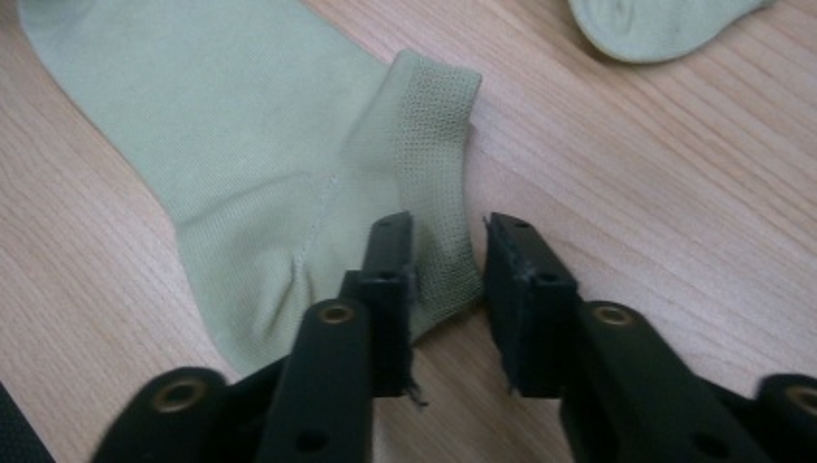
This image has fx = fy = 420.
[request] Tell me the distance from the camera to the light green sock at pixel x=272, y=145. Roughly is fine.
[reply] 125mm.
